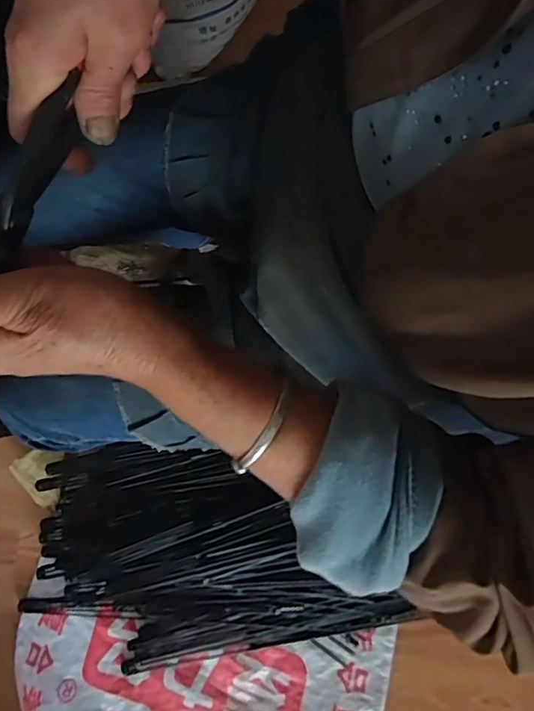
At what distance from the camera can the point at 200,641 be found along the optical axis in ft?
3.300

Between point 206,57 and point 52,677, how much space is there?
1.292 meters

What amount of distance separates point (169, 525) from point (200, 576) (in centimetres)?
9.3

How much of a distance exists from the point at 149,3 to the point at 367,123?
13.2 centimetres

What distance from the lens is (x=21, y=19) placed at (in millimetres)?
170

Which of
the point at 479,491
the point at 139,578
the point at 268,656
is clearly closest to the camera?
the point at 479,491

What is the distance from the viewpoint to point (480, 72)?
196 millimetres

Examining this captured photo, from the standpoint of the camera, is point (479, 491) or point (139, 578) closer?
point (479, 491)

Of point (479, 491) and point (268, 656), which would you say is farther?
point (268, 656)

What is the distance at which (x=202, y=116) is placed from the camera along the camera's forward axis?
436 millimetres

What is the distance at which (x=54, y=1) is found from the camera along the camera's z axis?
0.165 metres

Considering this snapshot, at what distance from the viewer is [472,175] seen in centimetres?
20.5

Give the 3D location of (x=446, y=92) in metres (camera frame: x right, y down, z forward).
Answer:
(0.072, -0.112, 0.211)

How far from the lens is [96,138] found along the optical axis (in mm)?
221

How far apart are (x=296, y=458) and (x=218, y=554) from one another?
2.409 feet

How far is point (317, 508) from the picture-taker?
0.834 feet

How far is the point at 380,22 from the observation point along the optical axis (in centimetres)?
20.6

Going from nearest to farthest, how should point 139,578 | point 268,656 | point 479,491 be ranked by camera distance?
point 479,491 → point 139,578 → point 268,656

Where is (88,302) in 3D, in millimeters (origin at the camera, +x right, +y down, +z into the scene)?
(-80, -26, 210)

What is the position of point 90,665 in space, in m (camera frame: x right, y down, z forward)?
(-0.337, 0.532, 0.995)

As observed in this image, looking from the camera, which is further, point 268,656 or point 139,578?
point 268,656

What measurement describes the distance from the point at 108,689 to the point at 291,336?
2.900ft

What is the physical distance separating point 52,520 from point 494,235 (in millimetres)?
968
